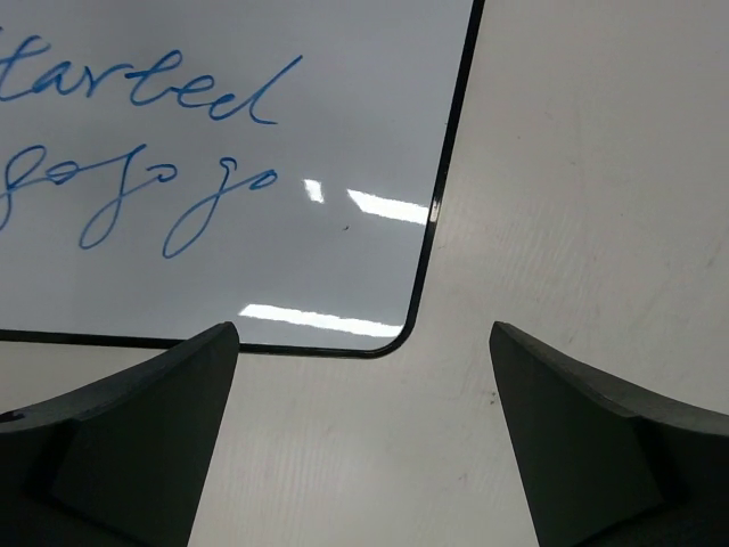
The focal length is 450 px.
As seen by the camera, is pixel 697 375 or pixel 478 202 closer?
pixel 478 202

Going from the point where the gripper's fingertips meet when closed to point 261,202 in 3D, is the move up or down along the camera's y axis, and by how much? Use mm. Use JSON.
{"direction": "up", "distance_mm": 56}

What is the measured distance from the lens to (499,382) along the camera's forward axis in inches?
5.58

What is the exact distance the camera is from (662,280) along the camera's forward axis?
29.2 cm

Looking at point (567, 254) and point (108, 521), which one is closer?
point (108, 521)

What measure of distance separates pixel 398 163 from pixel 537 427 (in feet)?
0.512

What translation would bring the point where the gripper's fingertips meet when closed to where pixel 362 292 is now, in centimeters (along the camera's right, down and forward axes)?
(-0.1, -1.1, 9.9)

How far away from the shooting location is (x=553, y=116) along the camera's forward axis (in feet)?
0.788

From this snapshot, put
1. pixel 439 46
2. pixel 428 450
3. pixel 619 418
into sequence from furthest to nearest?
1. pixel 428 450
2. pixel 439 46
3. pixel 619 418

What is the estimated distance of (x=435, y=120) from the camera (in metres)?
0.227

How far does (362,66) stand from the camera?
0.211m

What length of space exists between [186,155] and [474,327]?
0.606ft

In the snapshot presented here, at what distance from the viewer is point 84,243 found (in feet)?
0.691

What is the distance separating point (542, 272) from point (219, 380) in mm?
207

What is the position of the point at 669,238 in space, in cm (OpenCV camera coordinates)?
(19.3, -2.7, 28.3)

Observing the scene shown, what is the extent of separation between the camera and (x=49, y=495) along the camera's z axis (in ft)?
0.206

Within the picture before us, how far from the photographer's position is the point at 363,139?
222 mm

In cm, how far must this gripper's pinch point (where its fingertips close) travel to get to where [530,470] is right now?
6.4

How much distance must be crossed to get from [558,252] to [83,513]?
0.853 feet

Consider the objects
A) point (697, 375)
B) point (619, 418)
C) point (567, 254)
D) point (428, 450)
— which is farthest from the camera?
point (697, 375)

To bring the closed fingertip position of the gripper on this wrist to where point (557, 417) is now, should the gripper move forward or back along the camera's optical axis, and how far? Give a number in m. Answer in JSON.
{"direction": "back", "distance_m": 0.052}

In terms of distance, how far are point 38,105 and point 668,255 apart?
1.164ft

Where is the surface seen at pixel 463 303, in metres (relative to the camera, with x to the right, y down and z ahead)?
(0.056, 0.014, 0.265)

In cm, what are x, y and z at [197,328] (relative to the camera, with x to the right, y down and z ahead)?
(-9.0, 2.5, 23.6)

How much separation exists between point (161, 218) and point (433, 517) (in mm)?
267

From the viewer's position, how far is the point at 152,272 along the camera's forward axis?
8.73 inches
